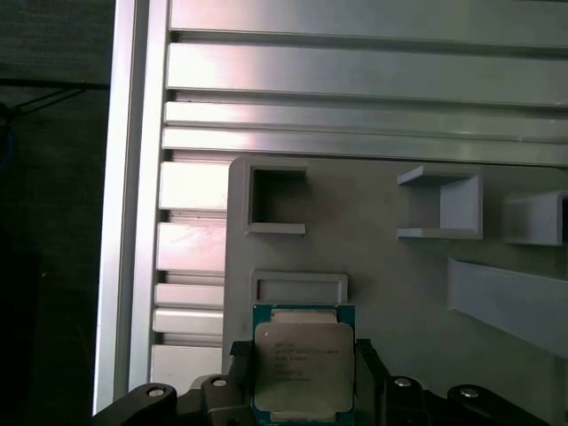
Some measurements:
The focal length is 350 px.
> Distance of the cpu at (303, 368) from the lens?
about 15 cm
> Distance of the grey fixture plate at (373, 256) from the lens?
about 22 cm
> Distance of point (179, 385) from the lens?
about 23 cm
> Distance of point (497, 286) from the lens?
about 17 cm
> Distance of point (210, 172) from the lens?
about 23 cm
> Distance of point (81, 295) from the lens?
about 107 cm
